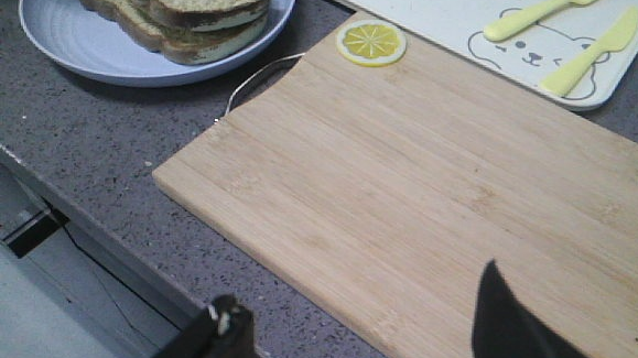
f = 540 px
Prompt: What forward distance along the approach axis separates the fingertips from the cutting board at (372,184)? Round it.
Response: 24 centimeters.

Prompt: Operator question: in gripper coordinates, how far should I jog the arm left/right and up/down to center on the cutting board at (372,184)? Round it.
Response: The gripper should go 1 centimeter right and 6 centimeters down.

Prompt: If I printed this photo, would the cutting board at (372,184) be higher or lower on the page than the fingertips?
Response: In the photo, the cutting board at (372,184) appears higher than the fingertips.

